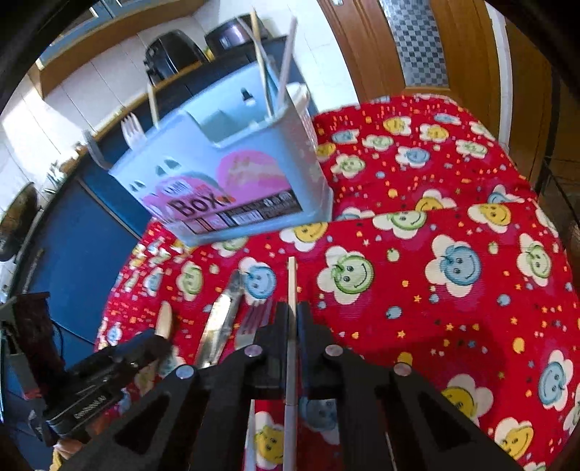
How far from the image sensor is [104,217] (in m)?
0.454

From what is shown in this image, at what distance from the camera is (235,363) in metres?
0.068

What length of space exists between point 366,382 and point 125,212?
68.7 cm

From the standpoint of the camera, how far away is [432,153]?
0.185 m

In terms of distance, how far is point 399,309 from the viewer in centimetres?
11.8

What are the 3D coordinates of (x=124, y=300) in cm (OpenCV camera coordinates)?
(-24.2, 7.1, 25.2)

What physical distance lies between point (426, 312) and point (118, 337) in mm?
336

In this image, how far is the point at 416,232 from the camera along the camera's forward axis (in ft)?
0.430

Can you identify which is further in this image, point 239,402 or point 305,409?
point 305,409

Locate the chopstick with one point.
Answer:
[291,307]

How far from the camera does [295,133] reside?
138 mm

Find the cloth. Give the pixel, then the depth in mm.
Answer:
(435, 272), 117 mm

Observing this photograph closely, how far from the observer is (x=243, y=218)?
18.8cm

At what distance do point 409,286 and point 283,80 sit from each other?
155mm

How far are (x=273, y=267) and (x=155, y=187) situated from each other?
12.8 centimetres

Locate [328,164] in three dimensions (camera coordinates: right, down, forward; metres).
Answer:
(0.044, -0.102, 0.243)

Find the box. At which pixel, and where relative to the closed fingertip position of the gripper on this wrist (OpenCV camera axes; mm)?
(231, 174), offset (-43, -91, 18)

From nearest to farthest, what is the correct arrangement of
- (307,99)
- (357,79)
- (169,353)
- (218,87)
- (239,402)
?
(239,402), (218,87), (169,353), (307,99), (357,79)

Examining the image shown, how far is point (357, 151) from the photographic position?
0.235 metres

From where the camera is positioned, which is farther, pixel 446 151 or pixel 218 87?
pixel 446 151
